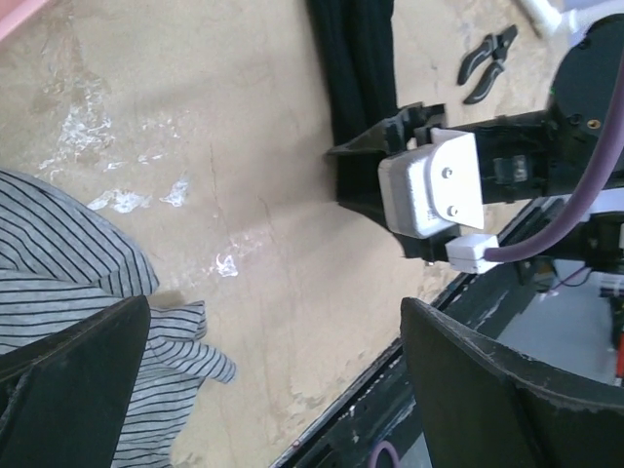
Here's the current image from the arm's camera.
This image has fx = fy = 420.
Prompt: Is the cloth near column 3, row 262's pixel x-coordinate greater than half the image width?
Response: no

Prompt: Panning which way, left or right, would be sensible if you want the cloth near column 3, row 262 centred in the shot?
Response: left

